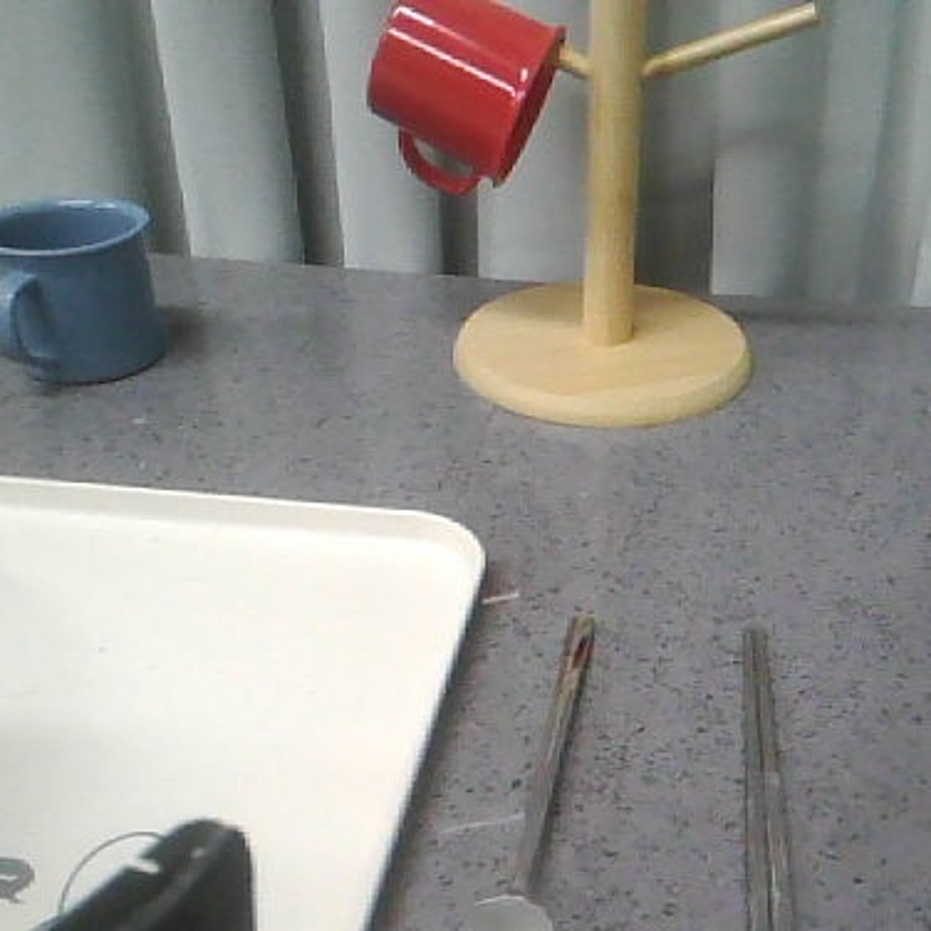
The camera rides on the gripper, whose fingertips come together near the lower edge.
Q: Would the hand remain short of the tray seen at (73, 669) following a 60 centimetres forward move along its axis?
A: No.
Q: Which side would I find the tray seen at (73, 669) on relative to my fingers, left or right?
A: Relative to the end effector, the tray seen at (73, 669) falls on the left.
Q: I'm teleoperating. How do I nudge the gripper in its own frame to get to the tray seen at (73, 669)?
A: The hand-frame displacement from the fingertips to the tray seen at (73, 669) is 18.1 centimetres left, 10.3 centimetres down and 26.7 centimetres forward.
